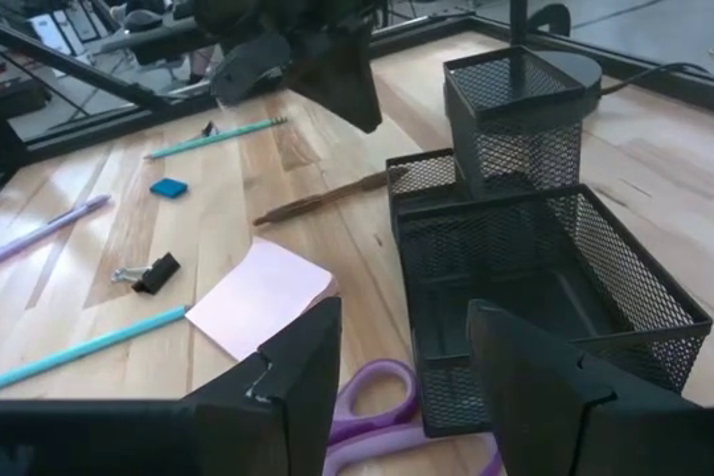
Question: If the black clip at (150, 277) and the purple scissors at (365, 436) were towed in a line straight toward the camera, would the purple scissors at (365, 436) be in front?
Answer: yes

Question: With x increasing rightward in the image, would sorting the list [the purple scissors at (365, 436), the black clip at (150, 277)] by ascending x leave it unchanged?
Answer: no

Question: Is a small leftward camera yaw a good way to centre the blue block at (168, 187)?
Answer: yes

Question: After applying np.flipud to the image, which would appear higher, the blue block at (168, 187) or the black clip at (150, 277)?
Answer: the black clip

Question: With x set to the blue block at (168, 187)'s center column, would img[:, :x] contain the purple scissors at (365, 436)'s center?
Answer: no

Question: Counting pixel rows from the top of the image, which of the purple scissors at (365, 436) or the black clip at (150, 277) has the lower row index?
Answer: the black clip

